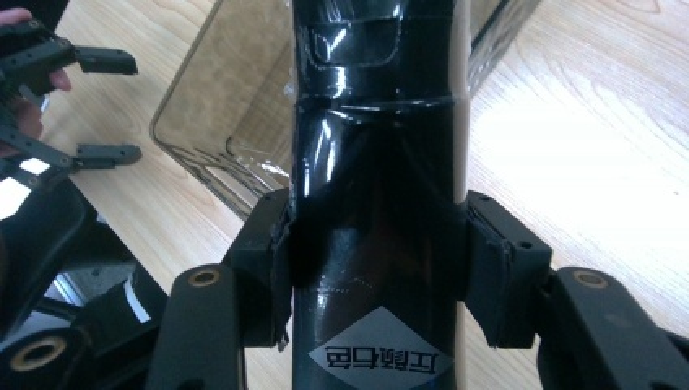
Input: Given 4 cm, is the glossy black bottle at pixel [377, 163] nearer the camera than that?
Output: No
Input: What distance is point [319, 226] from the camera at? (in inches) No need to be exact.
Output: Approx. 3 in
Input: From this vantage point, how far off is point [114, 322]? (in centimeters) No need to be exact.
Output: Approx. 47 cm
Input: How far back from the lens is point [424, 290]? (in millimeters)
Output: Approx. 79 mm
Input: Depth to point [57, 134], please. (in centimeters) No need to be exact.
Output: Approx. 39 cm
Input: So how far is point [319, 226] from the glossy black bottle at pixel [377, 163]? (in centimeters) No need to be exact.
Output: Approx. 2 cm
